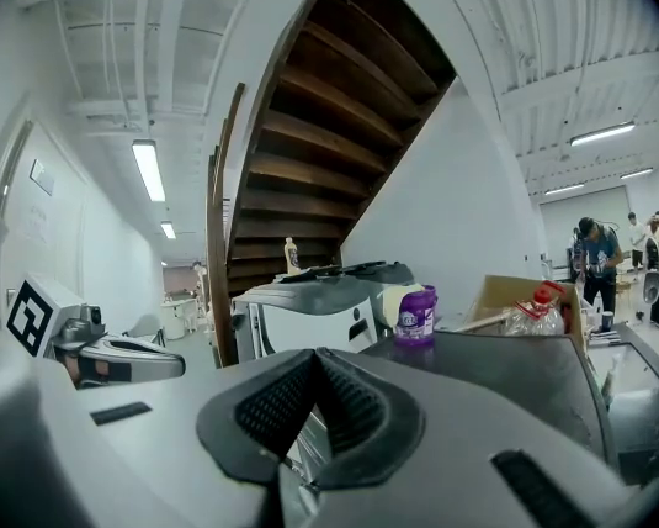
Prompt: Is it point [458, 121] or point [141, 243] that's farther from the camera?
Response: The farther one is point [141, 243].

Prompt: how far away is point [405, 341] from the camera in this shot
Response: Around 0.56 metres.

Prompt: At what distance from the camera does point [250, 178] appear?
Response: Estimated at 1.09 metres.

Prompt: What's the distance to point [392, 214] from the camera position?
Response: 1.64 metres from the camera.

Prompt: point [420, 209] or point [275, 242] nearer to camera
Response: Point [420, 209] is closer.

